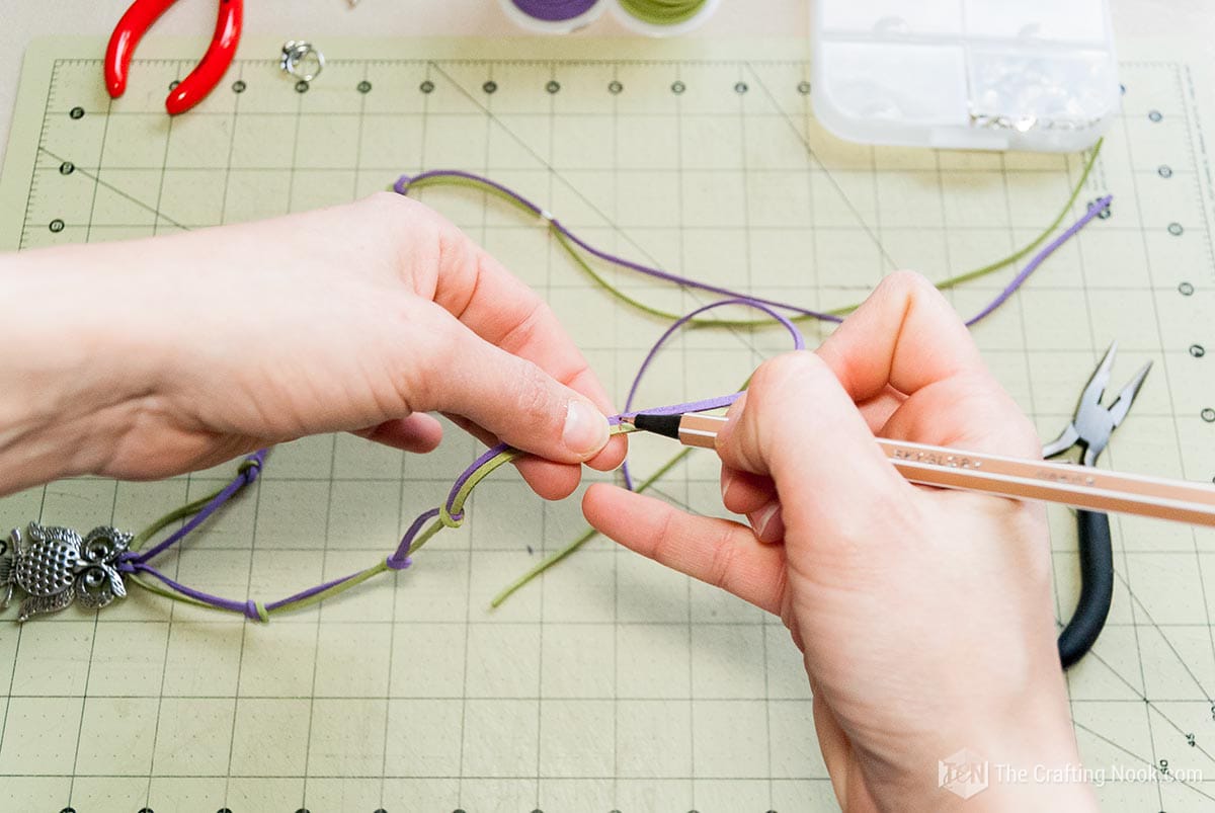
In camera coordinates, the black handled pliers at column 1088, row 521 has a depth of 45 centimetres.
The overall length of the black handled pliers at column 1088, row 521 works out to 11 centimetres.
